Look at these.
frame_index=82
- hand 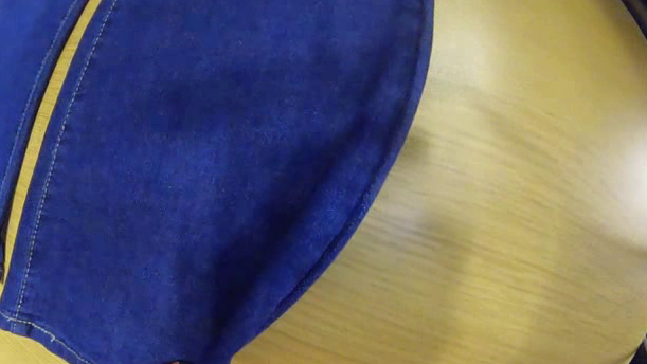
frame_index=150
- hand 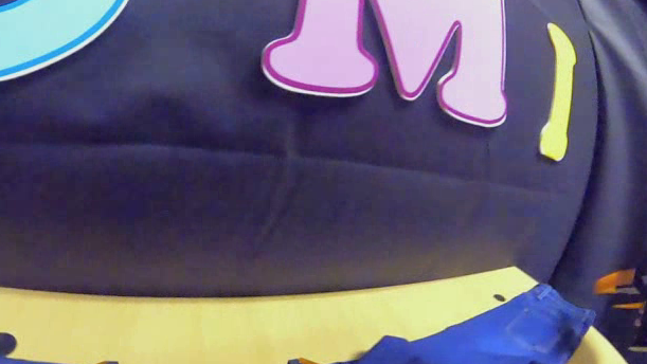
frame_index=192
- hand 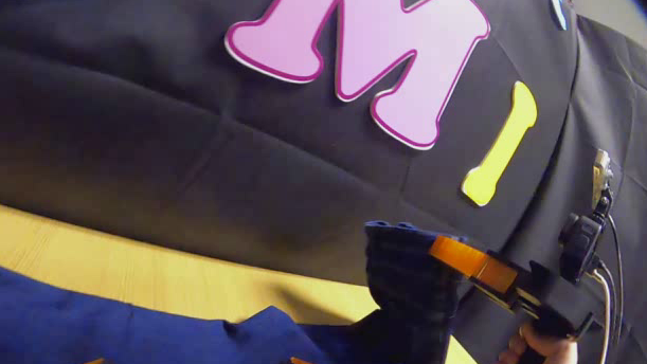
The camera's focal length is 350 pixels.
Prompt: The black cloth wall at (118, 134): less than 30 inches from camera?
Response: yes

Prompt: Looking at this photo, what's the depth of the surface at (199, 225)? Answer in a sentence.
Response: Relative to the camera, the surface at (199, 225) sits at a depth of 17.0 inches.

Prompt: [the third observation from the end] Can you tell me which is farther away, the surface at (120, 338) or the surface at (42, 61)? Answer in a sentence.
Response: Given the surface at (120, 338) and the surface at (42, 61), the farther one from the lens is the surface at (42, 61).

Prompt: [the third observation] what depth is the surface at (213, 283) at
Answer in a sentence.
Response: The camera is separated from the surface at (213, 283) by 16.8 inches.

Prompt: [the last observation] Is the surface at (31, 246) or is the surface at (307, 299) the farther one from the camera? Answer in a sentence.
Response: Comparing the surface at (31, 246) with the surface at (307, 299), the object at greater depth is the surface at (307, 299).

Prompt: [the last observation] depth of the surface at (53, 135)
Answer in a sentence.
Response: The camera is separated from the surface at (53, 135) by 11.2 inches.

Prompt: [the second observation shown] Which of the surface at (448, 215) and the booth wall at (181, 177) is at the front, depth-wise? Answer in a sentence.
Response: In the depth comparison of the surface at (448, 215) and the booth wall at (181, 177), the closer one is the booth wall at (181, 177).

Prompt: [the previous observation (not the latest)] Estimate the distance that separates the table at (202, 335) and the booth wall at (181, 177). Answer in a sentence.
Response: A string stretched from the table at (202, 335) to the booth wall at (181, 177) would measure 8.3 inches.

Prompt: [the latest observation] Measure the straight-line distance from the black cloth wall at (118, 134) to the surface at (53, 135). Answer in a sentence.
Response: The actual distance between the black cloth wall at (118, 134) and the surface at (53, 135) is close to 3.1 inches.

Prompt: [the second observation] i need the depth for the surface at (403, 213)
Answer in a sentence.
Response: The z-distance from the camera to the surface at (403, 213) is 17.4 inches.

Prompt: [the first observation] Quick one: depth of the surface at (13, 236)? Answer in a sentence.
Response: The depth at the surface at (13, 236) is 6.0 inches.

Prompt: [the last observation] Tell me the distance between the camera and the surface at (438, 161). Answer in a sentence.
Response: The surface at (438, 161) lies at roughly 20.4 inches from the camera.

